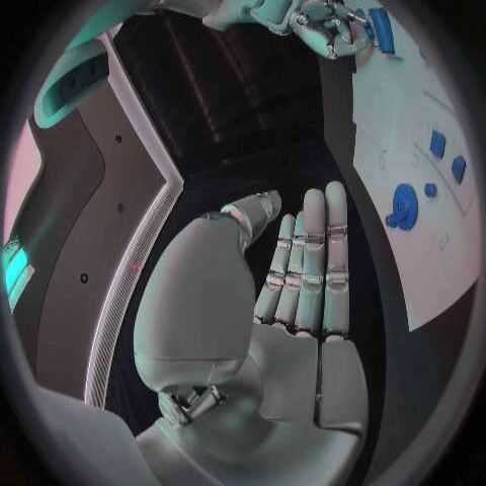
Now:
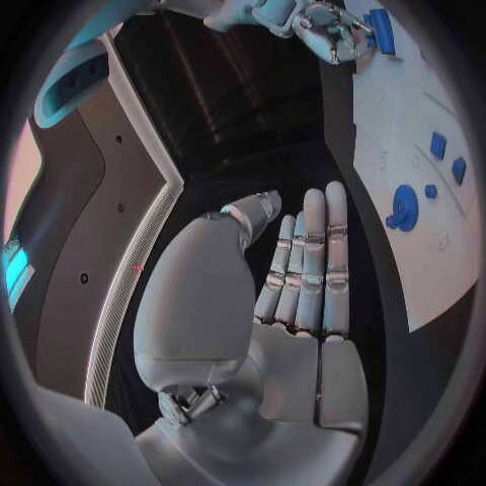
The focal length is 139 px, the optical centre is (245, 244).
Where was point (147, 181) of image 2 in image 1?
[147, 181]
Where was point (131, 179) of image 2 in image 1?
[131, 179]
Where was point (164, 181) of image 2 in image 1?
[164, 181]
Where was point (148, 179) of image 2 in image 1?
[148, 179]
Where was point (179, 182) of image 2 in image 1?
[179, 182]
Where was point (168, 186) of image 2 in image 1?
[168, 186]
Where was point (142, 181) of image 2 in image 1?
[142, 181]
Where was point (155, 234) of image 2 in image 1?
[155, 234]
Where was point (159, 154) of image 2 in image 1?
[159, 154]
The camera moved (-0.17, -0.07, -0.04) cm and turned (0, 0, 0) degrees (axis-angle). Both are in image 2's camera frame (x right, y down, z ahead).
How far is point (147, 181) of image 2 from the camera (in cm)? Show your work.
Same point in image 1: (147, 181)
Lens distortion: too large to triangulate
Depth by eye ~ 165.9 cm
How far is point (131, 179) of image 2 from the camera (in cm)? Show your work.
Same point in image 1: (131, 179)
Lens distortion: too large to triangulate
Depth by eye ~ 148.4 cm
